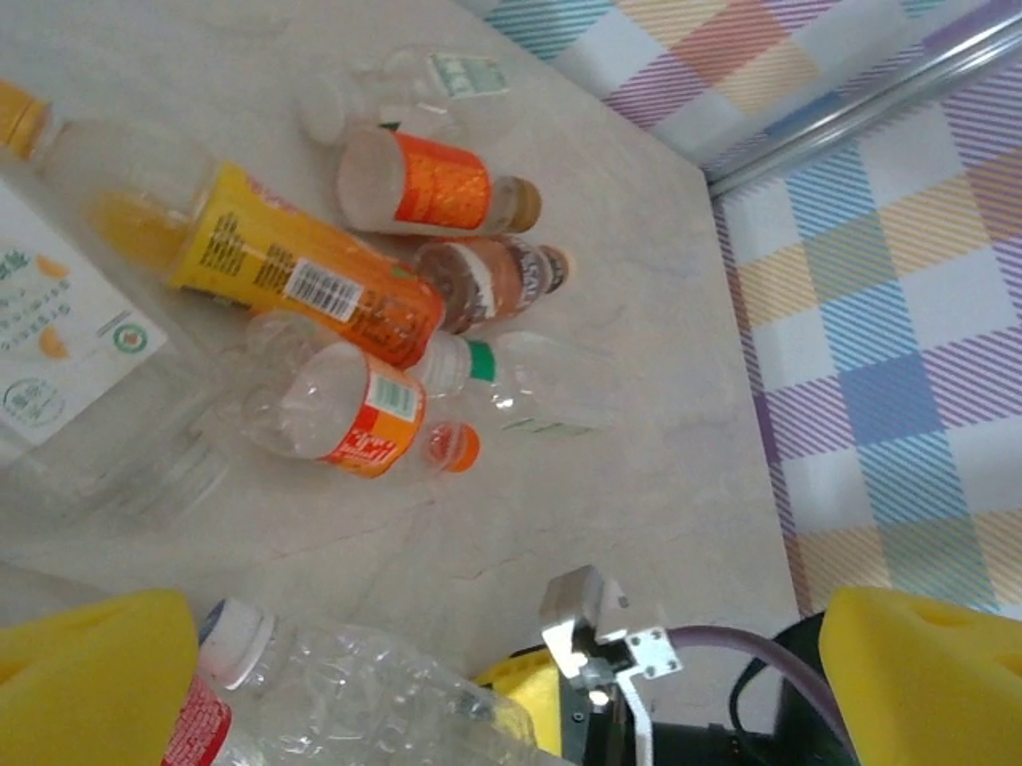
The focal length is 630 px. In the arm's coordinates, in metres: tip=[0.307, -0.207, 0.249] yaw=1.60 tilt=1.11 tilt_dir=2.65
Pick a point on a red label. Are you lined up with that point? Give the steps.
Red label: pixel (198, 728)
Where the gripper would land if it went straight down: (91, 657)
Gap right in the image ~ 0.022 m
Gap up in the image ~ -0.023 m
Image right, in the arm's axes = (cos(yaw), sin(yaw)) = (cos(1.60), sin(1.60)) = (-0.029, 1.000)
Image up, in the arm's axes = (-sin(yaw), cos(yaw)) = (-1.000, -0.029)
Move = gap right * image right + gap up * image up = 0.022 * (-0.029, 1.000) + (-0.023) * (-1.000, -0.029) = (0.022, 0.023) m
Target = tip + move = (0.307, -0.207) + (0.022, 0.023) = (0.329, -0.184) m
Distance to move = sqrt(0.022**2 + 0.023**2) = 0.032 m
Lined up (within 0.02 m)? 0.032 >= 0.02, so no
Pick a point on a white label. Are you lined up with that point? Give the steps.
White label: pixel (64, 367)
Where the gripper would land if it went straight down: (91, 657)
Gap right in the image ~ -0.042 m
Gap up in the image ~ 0.090 m
Image right, in the arm's axes = (cos(yaw), sin(yaw)) = (cos(1.60), sin(1.60)) = (-0.029, 1.000)
Image up, in the arm's axes = (-sin(yaw), cos(yaw)) = (-1.000, -0.029)
Move = gap right * image right + gap up * image up = -0.042 * (-0.029, 1.000) + 0.090 * (-1.000, -0.029) = (-0.089, -0.045) m
Target = tip + move = (0.307, -0.207) + (-0.089, -0.045) = (0.218, -0.252) m
Distance to move = sqrt((-0.089)**2 + (-0.045)**2) = 0.100 m
Lined up (within 0.02 m)? 0.100 >= 0.02, so no
